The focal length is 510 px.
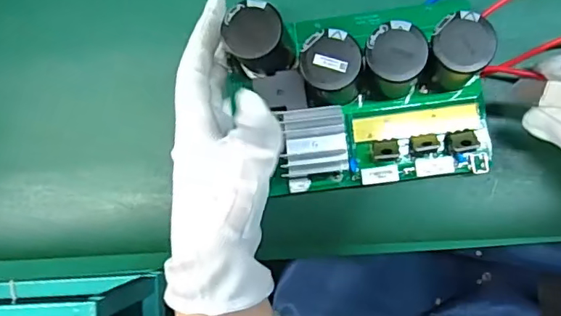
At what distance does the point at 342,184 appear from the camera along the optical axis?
0.320 meters

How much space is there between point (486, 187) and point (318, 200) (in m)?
0.111

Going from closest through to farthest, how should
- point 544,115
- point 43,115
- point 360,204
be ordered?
1. point 544,115
2. point 360,204
3. point 43,115

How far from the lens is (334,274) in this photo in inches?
17.75

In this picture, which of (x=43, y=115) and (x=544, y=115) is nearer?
(x=544, y=115)

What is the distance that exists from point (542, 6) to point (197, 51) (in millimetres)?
237

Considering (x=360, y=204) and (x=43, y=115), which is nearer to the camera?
(x=360, y=204)

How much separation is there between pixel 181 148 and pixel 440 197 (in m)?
0.166

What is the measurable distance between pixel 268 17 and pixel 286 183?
10.3 cm

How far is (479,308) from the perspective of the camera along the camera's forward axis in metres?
0.426

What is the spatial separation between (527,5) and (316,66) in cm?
17.5

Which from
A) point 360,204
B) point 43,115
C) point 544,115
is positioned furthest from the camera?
point 43,115

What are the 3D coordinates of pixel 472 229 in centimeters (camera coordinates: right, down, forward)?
(12.8, 4.7, 32.7)

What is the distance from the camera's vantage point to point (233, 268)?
28.7 centimetres

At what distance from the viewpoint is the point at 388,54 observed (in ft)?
0.872

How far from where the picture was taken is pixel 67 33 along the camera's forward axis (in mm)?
423

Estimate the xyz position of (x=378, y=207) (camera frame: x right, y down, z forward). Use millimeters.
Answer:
(66, 32, 332)

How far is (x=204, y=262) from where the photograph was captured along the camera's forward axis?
0.917ft

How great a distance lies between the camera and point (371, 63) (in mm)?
267

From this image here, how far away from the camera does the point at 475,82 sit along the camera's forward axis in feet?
1.012

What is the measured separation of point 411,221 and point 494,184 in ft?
0.195

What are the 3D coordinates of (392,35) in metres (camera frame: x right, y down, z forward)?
(0.061, -0.066, 0.266)
